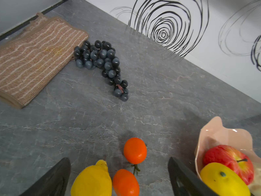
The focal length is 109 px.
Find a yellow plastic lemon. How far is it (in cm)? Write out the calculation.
Pixel: (91, 180)
Edges: (76, 177), (110, 177)
Span in the image = 110 - 76 = 34 px
Actual span: about 4.6 cm
Distance = focal length * actual span / span in the image = 109 * 4.6 / 34 = 14.7 cm
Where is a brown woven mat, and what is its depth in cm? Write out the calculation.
Pixel: (20, 57)
Edges: (7, 41), (49, 81)
Span in the image = sqrt((49 - 7)^2 + (81 - 41)^2) = 58 px
Actual span: about 12.2 cm
Distance = focal length * actual span / span in the image = 109 * 12.2 / 58 = 22.9 cm
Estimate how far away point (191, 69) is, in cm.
46.6
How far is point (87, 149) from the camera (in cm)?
19.8
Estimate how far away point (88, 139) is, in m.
0.206
